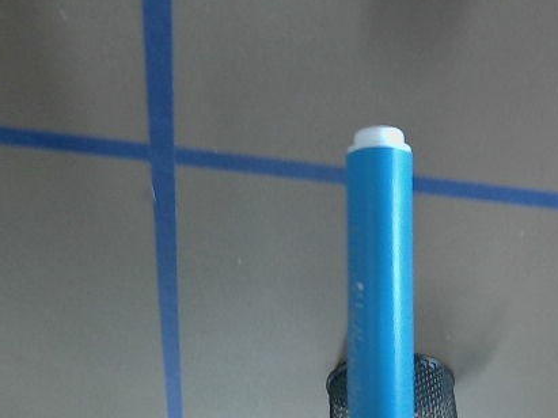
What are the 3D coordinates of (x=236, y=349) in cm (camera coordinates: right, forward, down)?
(-2.4, 36.2, 8.2)

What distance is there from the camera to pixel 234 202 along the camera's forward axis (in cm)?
28.2

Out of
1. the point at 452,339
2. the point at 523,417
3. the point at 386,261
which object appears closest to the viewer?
the point at 386,261

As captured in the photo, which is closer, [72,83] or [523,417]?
[72,83]

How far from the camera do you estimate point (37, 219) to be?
0.962 feet

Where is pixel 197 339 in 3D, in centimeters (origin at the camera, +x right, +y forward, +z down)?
(-4.6, 35.5, 7.4)

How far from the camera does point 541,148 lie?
25.6 centimetres

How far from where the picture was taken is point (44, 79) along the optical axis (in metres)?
0.24

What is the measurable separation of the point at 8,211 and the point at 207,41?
0.13 meters

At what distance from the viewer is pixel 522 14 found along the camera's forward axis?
0.22m

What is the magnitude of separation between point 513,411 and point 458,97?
0.851ft

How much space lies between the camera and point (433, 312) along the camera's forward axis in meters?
0.33

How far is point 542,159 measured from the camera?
0.853ft

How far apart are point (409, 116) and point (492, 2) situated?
0.05m

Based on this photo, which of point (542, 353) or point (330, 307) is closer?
point (330, 307)

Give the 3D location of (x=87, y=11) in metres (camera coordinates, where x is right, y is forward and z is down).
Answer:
(-0.065, 0.225, -0.067)

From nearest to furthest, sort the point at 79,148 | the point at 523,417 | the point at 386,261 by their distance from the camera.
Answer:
the point at 386,261
the point at 79,148
the point at 523,417

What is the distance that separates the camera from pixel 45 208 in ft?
0.95

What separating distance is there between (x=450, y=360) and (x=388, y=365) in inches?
10.67

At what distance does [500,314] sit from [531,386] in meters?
0.08

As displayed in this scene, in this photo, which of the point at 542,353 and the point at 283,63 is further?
the point at 542,353

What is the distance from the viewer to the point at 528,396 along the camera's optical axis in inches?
15.40

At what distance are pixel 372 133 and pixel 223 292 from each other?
0.22 meters
